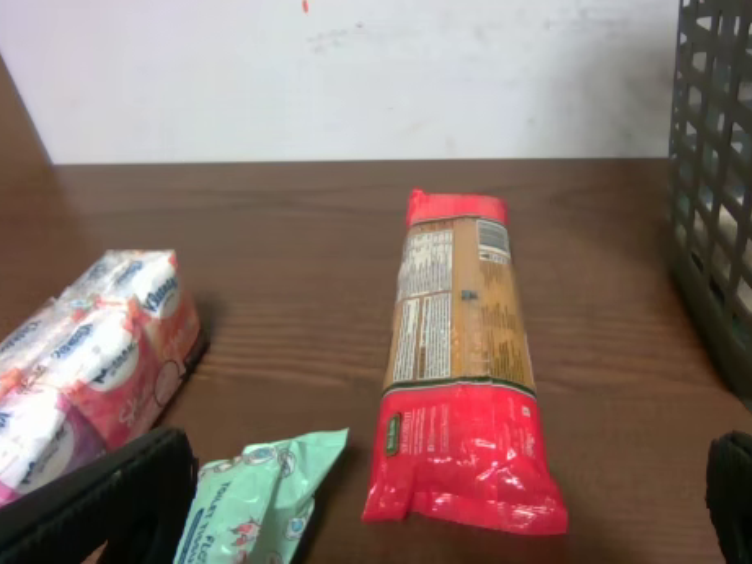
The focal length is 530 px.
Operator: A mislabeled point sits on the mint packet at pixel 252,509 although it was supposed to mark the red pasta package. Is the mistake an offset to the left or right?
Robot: left
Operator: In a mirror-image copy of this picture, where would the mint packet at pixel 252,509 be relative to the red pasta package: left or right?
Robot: right
